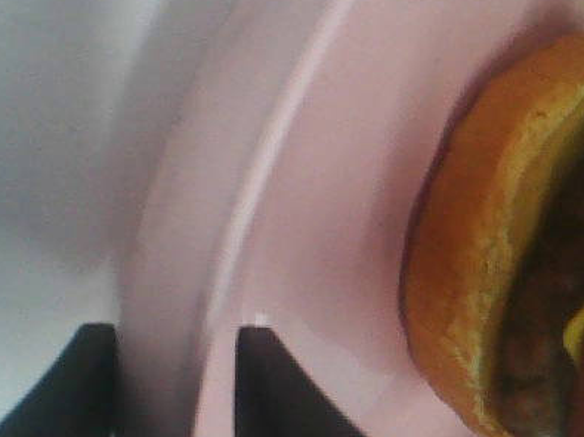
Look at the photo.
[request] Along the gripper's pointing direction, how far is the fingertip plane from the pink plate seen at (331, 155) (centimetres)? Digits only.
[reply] 3.7
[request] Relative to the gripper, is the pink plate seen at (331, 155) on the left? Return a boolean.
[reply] False
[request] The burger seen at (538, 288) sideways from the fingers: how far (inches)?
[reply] 2.7 to the right
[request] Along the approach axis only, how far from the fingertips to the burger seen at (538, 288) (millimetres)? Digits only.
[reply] 26
